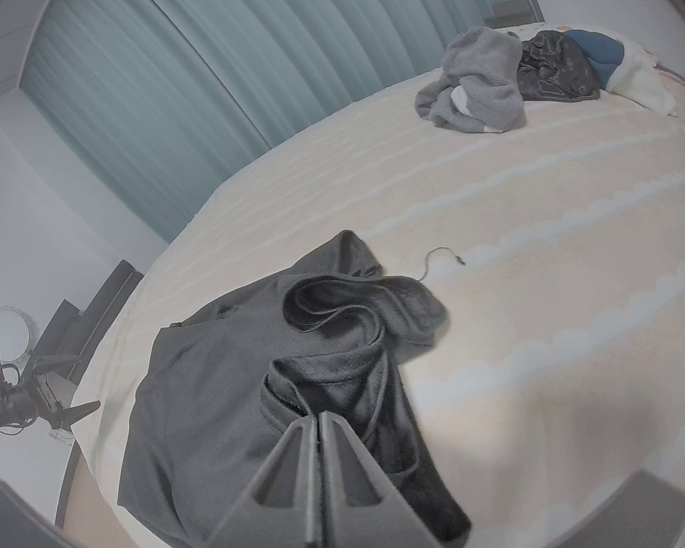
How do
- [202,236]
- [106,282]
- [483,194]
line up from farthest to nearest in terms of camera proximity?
[106,282]
[202,236]
[483,194]

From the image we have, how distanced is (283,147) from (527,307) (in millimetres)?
1069

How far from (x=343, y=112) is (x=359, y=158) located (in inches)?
27.25

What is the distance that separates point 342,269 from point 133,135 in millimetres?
2158

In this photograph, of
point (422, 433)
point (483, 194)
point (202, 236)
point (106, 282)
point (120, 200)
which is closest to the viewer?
point (422, 433)

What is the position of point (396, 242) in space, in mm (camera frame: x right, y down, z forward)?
(45, -26, 192)

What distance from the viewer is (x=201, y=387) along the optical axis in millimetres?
145

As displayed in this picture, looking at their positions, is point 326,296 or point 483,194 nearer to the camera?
point 326,296

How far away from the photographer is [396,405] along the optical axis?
10.0cm

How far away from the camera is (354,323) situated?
0.131m

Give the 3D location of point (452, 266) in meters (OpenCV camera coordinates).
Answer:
(0.074, -0.006, 0.152)

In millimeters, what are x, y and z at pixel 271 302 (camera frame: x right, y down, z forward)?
(-56, 22, 179)

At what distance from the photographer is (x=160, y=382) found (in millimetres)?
169

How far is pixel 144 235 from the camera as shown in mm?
1827

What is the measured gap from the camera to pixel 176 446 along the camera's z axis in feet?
0.389

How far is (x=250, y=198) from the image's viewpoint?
543mm

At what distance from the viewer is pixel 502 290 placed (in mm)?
124

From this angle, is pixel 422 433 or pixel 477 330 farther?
pixel 477 330

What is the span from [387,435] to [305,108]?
1.552 metres

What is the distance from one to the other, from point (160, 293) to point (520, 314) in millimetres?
623

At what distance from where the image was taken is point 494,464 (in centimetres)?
7.1

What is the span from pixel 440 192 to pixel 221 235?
1.398 feet

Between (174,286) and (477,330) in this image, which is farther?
(174,286)
